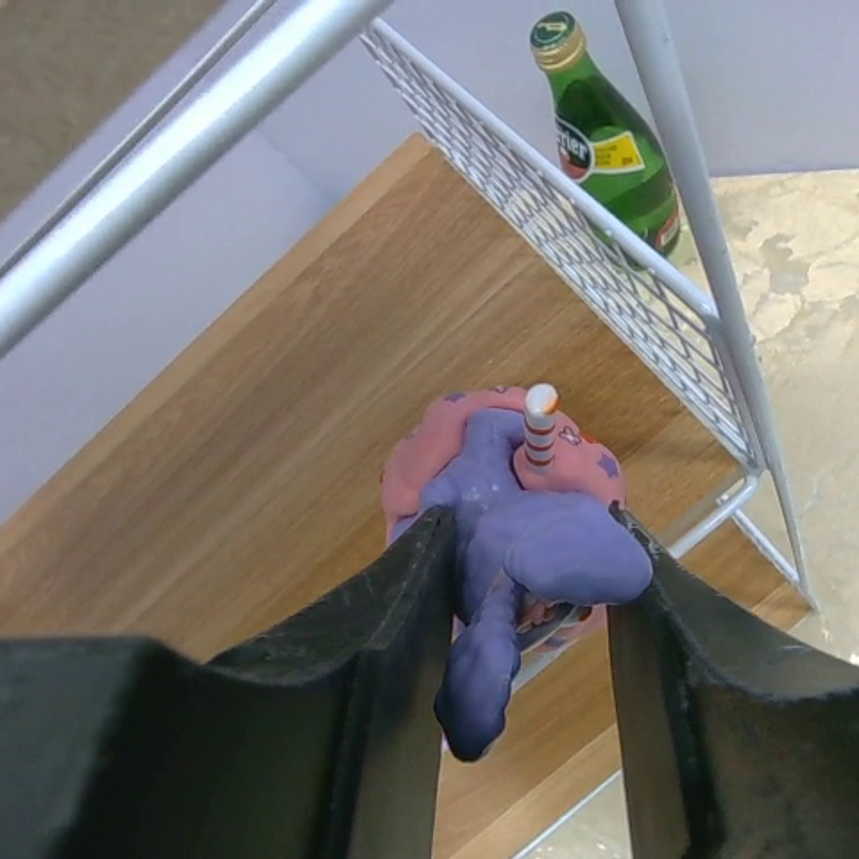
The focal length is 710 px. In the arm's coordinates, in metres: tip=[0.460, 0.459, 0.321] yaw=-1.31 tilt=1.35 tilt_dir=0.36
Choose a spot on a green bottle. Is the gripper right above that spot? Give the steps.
Green bottle: pixel (607, 147)
Spot straight below the gripper: (530, 524)
Gap right in the image ~ -0.023 m (measured parallel to the ground, though from here the point appears right of the landing spot)
Gap up in the image ~ 0.290 m
Image right, in the arm's axes = (cos(yaw), sin(yaw)) = (cos(-1.31), sin(-1.31)) = (0.258, -0.966)
Image up, in the arm's axes = (-sin(yaw), cos(yaw)) = (0.966, 0.258)
Move = gap right * image right + gap up * image up = -0.023 * (0.258, -0.966) + 0.290 * (0.966, 0.258) = (0.274, 0.097) m
New position = tip + move = (0.460, 0.459) + (0.274, 0.097) = (0.734, 0.556) m
Distance to move = sqrt(0.274**2 + 0.097**2) = 0.291 m
Lined up (within 0.02 m)? 0.291 >= 0.02, so no
